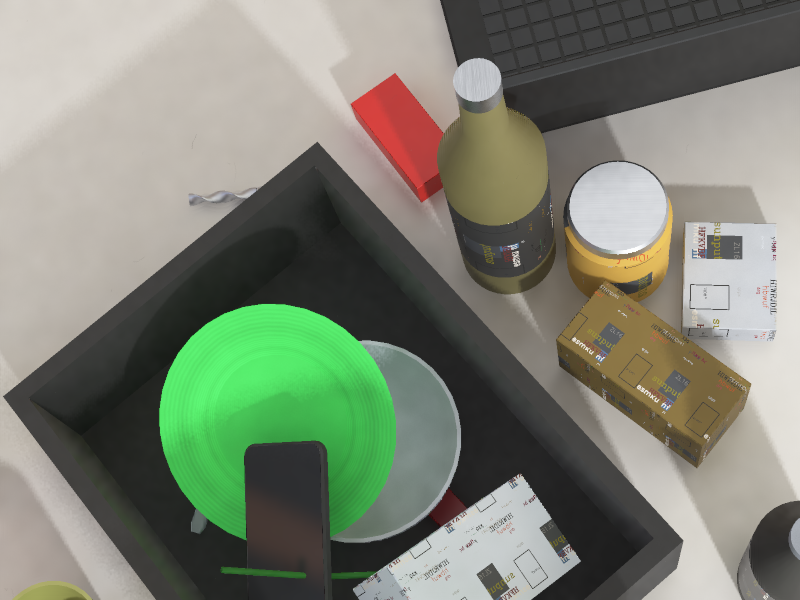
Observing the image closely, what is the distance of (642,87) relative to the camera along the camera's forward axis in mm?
1168

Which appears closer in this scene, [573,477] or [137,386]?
[573,477]

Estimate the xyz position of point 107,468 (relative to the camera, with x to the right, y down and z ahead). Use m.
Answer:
(-0.233, 0.134, 1.208)

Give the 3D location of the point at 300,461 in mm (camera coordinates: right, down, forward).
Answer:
(-69, 113, 1057)

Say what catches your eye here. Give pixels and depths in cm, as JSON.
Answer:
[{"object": "plate", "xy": [275, 401], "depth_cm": 110.5}, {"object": "box", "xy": [652, 373], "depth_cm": 110.2}]

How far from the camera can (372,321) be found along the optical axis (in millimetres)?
1218

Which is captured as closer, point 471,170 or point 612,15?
point 471,170

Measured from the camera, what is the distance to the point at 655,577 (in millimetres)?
1071

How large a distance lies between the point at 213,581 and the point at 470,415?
0.775ft

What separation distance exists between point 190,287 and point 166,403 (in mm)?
95

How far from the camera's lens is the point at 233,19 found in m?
1.33

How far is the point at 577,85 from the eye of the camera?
3.609 ft

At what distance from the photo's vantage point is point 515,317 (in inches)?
47.47

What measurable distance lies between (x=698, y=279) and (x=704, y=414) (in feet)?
0.41

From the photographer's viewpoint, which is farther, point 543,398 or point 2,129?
point 2,129

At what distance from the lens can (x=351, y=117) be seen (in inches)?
50.49

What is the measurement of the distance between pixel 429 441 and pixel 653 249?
0.23 meters

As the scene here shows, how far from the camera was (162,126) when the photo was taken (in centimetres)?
130.4
